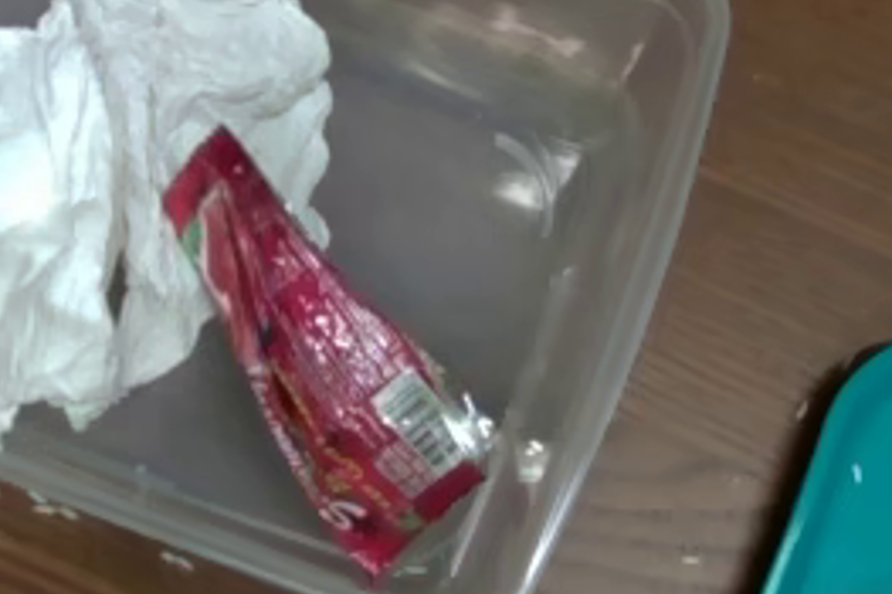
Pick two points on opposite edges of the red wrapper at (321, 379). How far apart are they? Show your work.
Physical size ≈ 12.9 cm
Edge pixels: (163, 202), (441, 514)
Size in the image = sqrt((441 - 163)^2 + (514 - 202)^2) = 418 px
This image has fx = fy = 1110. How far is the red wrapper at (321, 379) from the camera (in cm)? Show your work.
Distance from the camera = focal length * physical size / size in the image = 1110 * 12.9 / 418 = 34.3 cm
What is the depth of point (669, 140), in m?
0.28
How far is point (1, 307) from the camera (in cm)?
34.5
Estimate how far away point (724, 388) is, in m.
0.37
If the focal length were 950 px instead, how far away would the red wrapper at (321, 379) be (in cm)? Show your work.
Distance from the camera = focal length * physical size / size in the image = 950 * 12.9 / 418 = 29.3 cm
